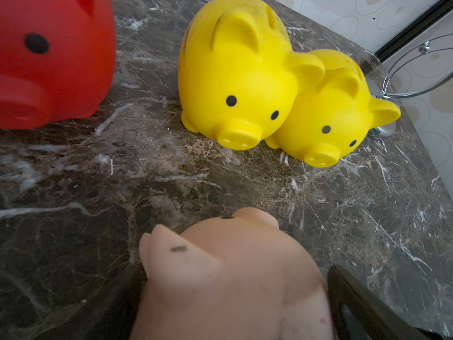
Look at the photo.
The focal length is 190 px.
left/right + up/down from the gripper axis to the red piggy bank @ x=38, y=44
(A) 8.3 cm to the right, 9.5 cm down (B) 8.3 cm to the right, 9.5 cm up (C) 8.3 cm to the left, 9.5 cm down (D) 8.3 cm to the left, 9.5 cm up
D
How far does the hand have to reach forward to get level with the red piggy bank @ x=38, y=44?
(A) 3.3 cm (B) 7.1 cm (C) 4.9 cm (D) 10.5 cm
A
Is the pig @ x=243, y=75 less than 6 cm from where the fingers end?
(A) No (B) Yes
A
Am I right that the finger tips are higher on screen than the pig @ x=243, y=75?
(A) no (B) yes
A
